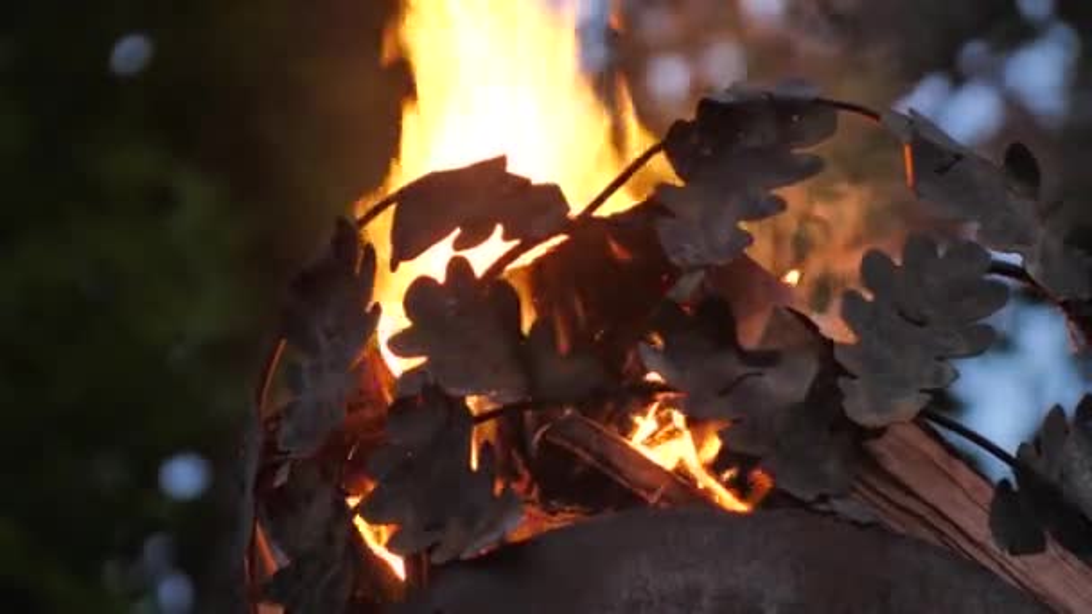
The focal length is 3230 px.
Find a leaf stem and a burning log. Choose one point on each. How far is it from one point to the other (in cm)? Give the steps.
Leaf stem: pixel (581, 216), depth: about 168.7 cm
Burning log: pixel (620, 462), depth: about 169.4 cm
Offset across the image: about 13.0 cm
Depth offset = 169.4 - 168.7 = 0.7 cm
Total distance = sqrt(offset across the image^2 + depth offset^2) = sqrt(13.0^2 + 0.7^2) = 13.0 cm
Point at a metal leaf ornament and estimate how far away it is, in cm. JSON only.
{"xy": [327, 338], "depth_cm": 166.4}
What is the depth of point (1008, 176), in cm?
166.4
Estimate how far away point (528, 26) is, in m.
1.97
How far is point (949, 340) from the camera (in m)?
1.61
